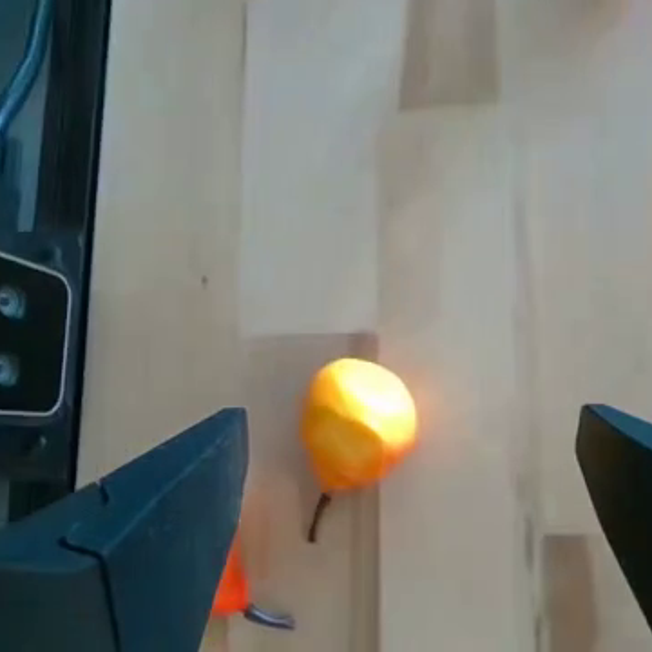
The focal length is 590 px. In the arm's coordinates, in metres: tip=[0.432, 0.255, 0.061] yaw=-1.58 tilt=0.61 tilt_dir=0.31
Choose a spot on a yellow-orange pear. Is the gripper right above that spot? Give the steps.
Yellow-orange pear: at (357, 422)
Where the gripper would land: (449, 435)
Offset right in the picture: about -0.020 m
Offset up in the picture: about 0.002 m
Picture right, in the arm's axes = (cos(yaw), sin(yaw)) = (cos(-1.58), sin(-1.58)) = (-0.009, -1.000)
Picture up, in the arm's axes = (-sin(yaw), cos(yaw)) = (1.000, -0.009)
Move = offset right * picture right + offset up * picture up = -0.020 * (-0.009, -1.000) + 0.002 * (1.000, -0.009) = (0.002, 0.020) m
New position = tip + move = (0.432, 0.255) + (0.002, 0.020) = (0.434, 0.275) m
Distance to move = sqrt(0.002^2 + 0.020^2) = 0.02010 m
Lined up (within 0.02 m)? 0.02010 >= 0.02, so no
